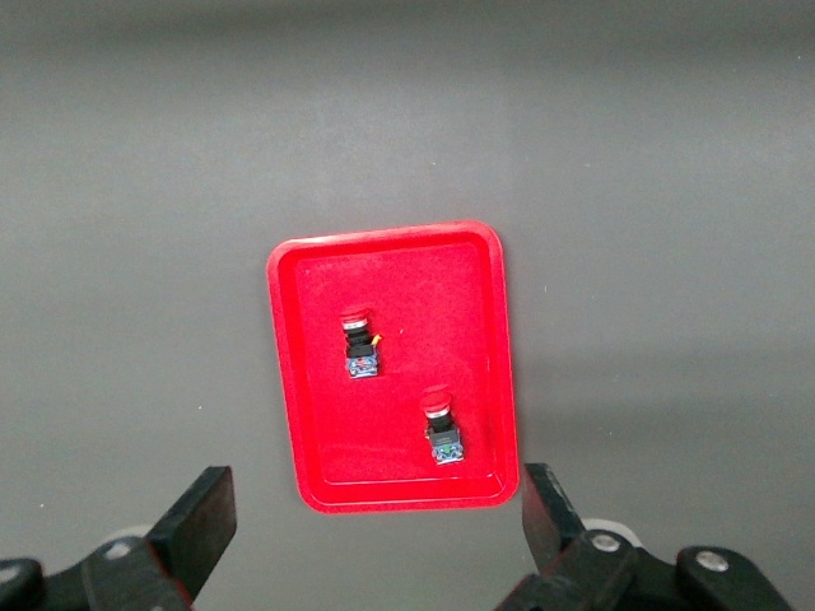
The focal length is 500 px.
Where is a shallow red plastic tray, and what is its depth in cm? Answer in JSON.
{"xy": [428, 283], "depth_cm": 57.0}
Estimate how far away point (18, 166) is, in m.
0.60
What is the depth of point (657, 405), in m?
0.57
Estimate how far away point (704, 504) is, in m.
0.58
